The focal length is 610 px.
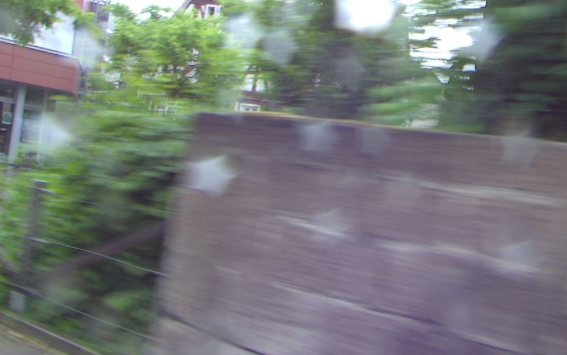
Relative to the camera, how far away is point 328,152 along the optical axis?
309cm

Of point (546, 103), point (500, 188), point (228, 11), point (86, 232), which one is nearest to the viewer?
point (500, 188)

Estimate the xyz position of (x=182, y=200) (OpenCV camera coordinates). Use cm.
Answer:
(-60, 14, 376)

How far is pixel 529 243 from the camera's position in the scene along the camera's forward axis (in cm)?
242

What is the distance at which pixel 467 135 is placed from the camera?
301 cm

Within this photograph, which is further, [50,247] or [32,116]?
[32,116]

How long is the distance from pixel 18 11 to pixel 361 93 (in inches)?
488

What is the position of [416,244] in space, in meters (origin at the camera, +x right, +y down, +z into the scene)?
(0.62, 0.30, 2.76)

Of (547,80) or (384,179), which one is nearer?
(384,179)

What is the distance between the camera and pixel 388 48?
213 inches

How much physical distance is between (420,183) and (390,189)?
0.17 meters

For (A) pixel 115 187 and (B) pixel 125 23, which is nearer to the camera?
(A) pixel 115 187

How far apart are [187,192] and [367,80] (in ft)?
9.86

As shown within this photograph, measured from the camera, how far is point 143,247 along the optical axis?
4.47 m

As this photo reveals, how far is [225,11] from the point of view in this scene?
5.91 meters

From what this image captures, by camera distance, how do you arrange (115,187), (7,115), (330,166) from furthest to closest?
(7,115)
(115,187)
(330,166)

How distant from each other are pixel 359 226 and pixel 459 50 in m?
1.54

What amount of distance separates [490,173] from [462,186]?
5.5 inches

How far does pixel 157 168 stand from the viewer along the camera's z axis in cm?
435

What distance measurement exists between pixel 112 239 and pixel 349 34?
278 cm

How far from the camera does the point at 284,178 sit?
3248mm

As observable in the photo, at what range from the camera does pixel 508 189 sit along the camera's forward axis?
2.52 meters

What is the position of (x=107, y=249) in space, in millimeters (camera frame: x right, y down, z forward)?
(-1338, 532, 4838)
